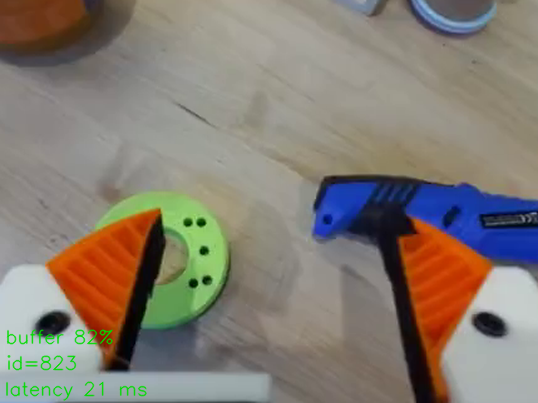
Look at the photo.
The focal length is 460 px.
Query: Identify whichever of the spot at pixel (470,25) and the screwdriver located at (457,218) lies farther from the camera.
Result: Between the spot at pixel (470,25) and the screwdriver located at (457,218), the greater distance from the camera belongs to the spot at pixel (470,25).
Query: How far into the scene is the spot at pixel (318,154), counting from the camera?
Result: The image puts the spot at pixel (318,154) at a depth of 35 centimetres.
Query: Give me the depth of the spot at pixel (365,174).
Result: The distance from the camera to the spot at pixel (365,174) is 35 centimetres.
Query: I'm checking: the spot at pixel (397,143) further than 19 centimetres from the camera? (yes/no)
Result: Yes
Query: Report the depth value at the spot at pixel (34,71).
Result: The depth of the spot at pixel (34,71) is 34 centimetres.
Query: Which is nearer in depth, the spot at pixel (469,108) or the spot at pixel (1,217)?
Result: Between the spot at pixel (1,217) and the spot at pixel (469,108), the nearer to the camera turns out to be the spot at pixel (1,217).
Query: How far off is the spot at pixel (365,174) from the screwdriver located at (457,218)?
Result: The distance of the screwdriver located at (457,218) from the spot at pixel (365,174) is about 8 centimetres.
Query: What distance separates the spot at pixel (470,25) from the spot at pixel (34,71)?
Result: A straight line from the spot at pixel (470,25) to the spot at pixel (34,71) would be 35 centimetres long.
